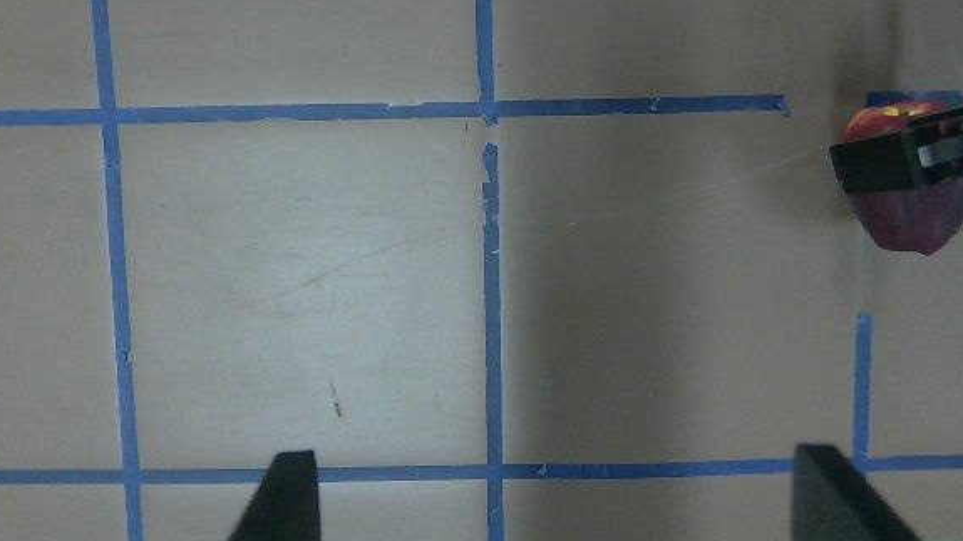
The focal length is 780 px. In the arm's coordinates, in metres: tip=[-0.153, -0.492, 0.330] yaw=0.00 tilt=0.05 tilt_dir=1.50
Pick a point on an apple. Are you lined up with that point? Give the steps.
Apple: at (915, 220)
Going straight down, the gripper lands at: (512, 243)
Offset right in the picture ≈ 0.221 m
Offset up in the picture ≈ 0.018 m
Picture right, in the arm's axes = (cos(yaw), sin(yaw)) = (cos(0.00), sin(0.00)) = (1.000, 0.000)
Picture up, in the arm's axes = (-sin(yaw), cos(yaw)) = (0.000, 1.000)
Move = offset right · picture right + offset up · picture up = 0.221 · (1.000, 0.000) + 0.018 · (0.000, 1.000) = (0.221, 0.018) m
Target = tip + move = (-0.153, -0.492) + (0.221, 0.018) = (0.068, -0.474) m
Length of the move = √(0.221² + 0.018²) = 0.222 m
Lined up (within 0.02 m)? 0.222 ≥ 0.02, so no
